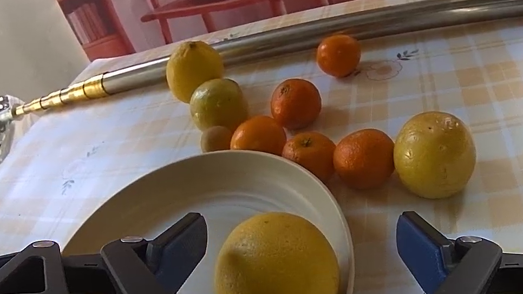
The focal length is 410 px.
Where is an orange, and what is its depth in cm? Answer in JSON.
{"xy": [364, 155], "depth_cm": 22.7}
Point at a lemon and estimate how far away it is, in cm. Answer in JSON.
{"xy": [192, 64], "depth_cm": 35.4}
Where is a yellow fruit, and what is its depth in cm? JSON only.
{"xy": [276, 267], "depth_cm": 12.3}
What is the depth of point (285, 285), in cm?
12.1
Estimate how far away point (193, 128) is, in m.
0.361
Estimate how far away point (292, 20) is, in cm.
50.8
